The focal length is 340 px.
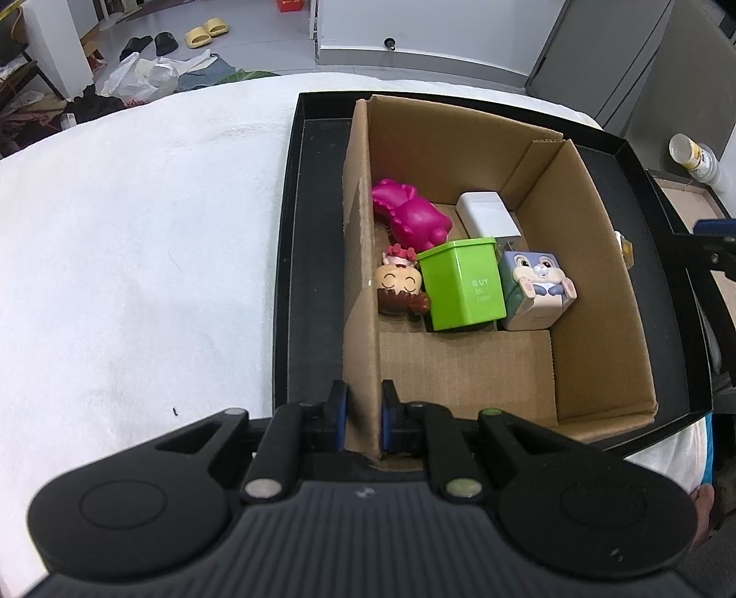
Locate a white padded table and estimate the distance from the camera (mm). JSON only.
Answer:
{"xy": [138, 253], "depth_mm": 243}

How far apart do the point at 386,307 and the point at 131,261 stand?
0.214 m

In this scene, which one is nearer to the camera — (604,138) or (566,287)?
(566,287)

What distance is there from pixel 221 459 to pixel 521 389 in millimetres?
208

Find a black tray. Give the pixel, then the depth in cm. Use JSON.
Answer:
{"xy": [313, 257], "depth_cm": 25.3}

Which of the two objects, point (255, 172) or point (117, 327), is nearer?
point (117, 327)

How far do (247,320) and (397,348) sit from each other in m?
0.106

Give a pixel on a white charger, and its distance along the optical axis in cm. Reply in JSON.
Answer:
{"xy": [485, 214], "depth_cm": 24.5}

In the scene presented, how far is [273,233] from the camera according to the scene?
0.853ft

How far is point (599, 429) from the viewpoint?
0.135 metres

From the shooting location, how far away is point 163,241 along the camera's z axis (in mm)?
249

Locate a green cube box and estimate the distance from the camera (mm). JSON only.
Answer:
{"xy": [462, 285], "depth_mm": 192}

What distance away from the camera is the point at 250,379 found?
0.713 feet

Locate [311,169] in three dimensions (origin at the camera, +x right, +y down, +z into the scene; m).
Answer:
(-0.045, -0.123, 0.287)

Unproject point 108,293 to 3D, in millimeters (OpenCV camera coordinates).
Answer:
(-210, -11, 227)

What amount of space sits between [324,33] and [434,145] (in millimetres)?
1223

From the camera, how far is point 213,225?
0.848 feet

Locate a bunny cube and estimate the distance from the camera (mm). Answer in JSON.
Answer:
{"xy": [536, 287], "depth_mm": 200}

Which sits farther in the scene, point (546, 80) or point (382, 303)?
point (546, 80)

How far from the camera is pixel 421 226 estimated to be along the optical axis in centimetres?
21.8

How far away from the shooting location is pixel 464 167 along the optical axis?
234 mm

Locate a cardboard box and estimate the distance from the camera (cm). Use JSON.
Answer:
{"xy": [593, 294], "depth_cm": 18.6}

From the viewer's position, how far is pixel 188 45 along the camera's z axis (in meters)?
1.110
